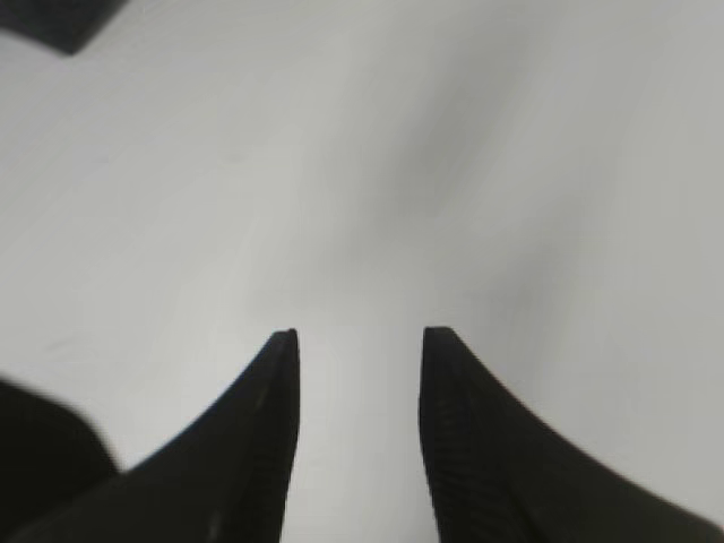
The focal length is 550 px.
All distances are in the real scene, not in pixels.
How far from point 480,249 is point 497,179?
0.133 ft

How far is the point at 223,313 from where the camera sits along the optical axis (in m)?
0.29

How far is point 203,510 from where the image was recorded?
0.06 m

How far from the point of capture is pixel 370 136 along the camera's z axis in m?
0.31

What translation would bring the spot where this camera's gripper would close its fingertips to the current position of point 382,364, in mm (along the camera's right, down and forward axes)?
(11, 36, 179)

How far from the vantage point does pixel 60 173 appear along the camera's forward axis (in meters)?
0.29

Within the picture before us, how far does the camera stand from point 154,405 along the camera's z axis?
29.0 centimetres

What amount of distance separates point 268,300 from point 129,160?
0.10m

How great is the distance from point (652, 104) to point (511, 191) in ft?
0.31

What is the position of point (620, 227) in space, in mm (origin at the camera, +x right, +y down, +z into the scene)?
(144, -13, 314)

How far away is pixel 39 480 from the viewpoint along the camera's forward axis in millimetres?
282

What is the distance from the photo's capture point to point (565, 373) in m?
0.31

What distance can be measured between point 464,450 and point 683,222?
0.29 metres

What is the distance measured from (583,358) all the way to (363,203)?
14.9 centimetres

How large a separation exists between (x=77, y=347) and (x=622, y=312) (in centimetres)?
29.3

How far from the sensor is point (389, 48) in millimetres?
309

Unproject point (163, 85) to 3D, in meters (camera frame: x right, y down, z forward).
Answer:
(-0.108, -0.089, 0.299)

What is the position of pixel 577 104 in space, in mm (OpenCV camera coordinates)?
(120, -82, 315)

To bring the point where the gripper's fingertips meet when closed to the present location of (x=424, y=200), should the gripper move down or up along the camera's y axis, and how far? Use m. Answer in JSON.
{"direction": "up", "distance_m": 0.053}

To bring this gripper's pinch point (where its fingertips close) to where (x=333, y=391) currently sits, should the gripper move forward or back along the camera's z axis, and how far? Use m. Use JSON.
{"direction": "forward", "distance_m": 0.176}

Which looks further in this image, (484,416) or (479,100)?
(479,100)

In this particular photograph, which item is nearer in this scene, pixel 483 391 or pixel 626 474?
pixel 483 391

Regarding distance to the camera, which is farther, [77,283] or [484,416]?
[77,283]

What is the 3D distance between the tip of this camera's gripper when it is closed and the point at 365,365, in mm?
182

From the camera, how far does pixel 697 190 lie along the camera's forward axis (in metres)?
0.32
